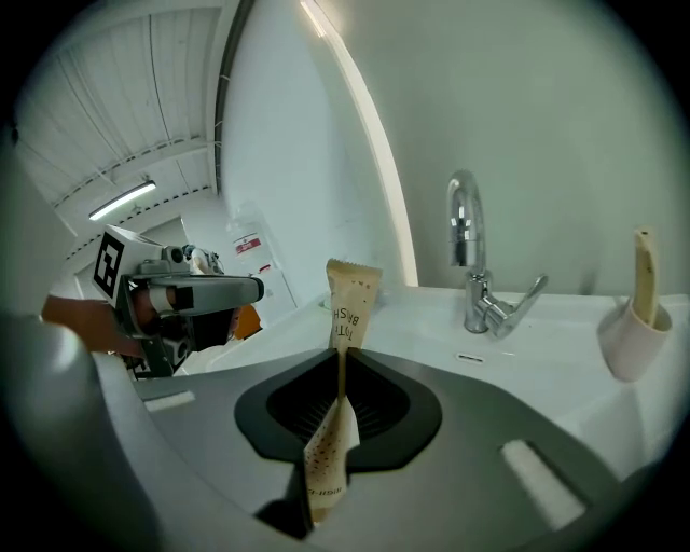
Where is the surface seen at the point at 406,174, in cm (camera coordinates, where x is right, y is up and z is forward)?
(18.5, 28.3, 42.9)

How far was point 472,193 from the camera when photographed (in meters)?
0.177

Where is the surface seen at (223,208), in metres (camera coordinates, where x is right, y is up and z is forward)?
(-2.970, 1.481, 3.327)

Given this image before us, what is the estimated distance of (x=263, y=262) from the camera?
3.965 ft

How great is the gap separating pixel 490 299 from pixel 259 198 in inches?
49.87

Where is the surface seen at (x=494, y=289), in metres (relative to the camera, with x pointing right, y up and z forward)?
(0.417, -0.057, 0.359)

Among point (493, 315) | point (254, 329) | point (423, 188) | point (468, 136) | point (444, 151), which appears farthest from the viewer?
point (254, 329)

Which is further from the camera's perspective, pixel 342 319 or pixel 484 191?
pixel 484 191

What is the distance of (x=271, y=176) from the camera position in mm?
734

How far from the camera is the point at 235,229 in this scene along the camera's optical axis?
107.7 cm

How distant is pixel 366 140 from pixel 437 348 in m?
0.554

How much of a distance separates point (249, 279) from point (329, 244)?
1.470 ft

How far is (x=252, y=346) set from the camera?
0.413 metres

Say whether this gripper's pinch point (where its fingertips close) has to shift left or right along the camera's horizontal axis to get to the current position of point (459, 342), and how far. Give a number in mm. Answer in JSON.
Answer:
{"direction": "right", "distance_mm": 218}

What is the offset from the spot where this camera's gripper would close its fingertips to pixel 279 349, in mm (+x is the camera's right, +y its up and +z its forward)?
(-166, -162, 284)

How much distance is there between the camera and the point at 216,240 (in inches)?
128.64

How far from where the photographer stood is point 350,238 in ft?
1.584

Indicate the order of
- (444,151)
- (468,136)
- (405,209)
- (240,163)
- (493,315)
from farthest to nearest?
(240,163), (405,209), (444,151), (468,136), (493,315)

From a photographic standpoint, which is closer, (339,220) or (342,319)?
(342,319)

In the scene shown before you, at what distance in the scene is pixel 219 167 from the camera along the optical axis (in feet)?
7.480

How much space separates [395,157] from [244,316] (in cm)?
210.2

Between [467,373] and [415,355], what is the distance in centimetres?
9.8

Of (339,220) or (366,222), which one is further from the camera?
(339,220)

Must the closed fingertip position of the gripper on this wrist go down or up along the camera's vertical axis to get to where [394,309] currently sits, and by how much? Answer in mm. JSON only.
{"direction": "down", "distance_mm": 52}

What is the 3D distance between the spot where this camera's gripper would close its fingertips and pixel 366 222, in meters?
0.358

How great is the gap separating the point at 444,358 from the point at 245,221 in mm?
1356

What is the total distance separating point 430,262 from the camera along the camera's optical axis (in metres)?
0.486
